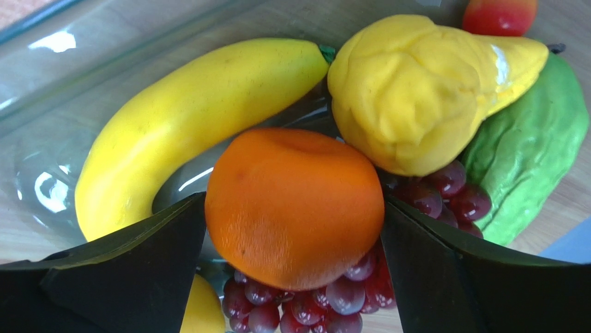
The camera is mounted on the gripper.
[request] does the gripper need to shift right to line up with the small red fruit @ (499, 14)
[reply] yep
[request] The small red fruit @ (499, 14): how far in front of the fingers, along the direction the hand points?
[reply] 4.3 cm
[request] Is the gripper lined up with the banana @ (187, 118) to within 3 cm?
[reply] nope
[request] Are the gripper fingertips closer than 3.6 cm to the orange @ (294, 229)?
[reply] nope
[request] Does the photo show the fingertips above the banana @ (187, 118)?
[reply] nope
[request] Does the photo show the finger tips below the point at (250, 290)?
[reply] nope
